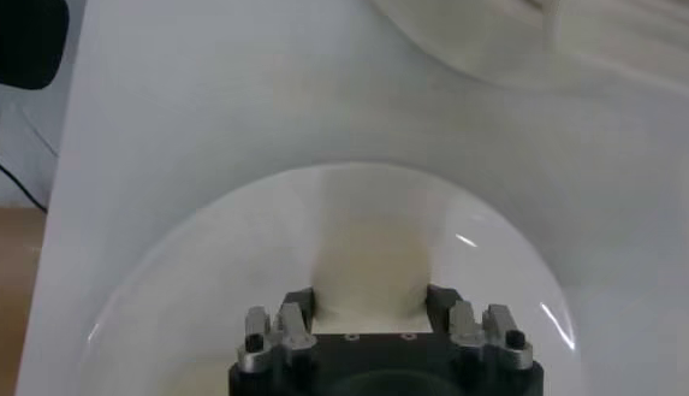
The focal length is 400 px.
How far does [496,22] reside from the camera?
0.20m

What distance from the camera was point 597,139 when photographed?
0.954 ft

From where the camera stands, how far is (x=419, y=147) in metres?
0.27

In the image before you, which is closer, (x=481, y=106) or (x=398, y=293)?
(x=398, y=293)

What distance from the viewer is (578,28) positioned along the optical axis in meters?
0.14

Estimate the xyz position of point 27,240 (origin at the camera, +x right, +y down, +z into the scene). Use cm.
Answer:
(-69.5, 9.3, 87.2)

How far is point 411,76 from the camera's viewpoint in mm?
266

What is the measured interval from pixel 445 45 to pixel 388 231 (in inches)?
4.59

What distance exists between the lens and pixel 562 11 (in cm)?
13.6

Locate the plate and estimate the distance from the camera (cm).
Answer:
[171, 302], 21.9 cm

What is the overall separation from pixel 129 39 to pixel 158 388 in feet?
0.66

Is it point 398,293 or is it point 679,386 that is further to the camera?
point 679,386

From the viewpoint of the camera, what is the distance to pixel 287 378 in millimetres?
142

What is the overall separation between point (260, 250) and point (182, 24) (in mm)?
143

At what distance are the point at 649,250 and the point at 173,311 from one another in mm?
341

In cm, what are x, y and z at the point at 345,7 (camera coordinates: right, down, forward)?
(0.1, -12.3, 25.8)

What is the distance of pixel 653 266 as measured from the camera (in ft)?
0.97

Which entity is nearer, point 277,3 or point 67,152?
point 67,152
